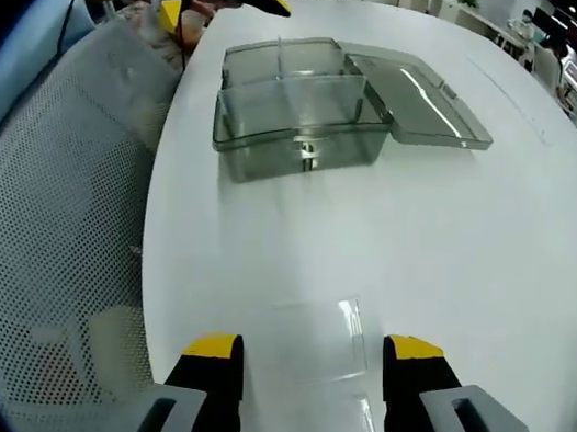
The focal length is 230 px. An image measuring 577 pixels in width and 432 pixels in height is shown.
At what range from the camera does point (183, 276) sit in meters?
0.141

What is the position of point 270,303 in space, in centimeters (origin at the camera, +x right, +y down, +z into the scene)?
(-1.1, 5.1, 13.1)

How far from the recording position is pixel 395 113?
161mm

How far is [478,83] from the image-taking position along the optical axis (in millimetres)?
254

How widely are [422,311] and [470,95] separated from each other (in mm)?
321

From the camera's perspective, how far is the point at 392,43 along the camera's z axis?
0.300 metres

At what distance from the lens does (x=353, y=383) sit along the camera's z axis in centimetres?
10.4

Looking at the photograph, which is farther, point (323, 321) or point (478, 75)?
point (478, 75)

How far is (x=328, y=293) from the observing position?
13.1 centimetres

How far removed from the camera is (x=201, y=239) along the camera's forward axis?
152 mm

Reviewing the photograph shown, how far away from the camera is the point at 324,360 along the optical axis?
0.370 ft

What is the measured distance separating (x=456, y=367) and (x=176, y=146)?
0.291 m

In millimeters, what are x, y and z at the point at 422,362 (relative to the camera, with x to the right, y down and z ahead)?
(52, 58, 67)

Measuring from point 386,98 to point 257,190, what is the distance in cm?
13.6

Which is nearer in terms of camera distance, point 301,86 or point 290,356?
point 290,356

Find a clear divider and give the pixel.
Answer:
(313, 340)

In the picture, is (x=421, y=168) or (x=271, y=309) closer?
(x=271, y=309)

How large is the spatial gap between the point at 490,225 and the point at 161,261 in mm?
262
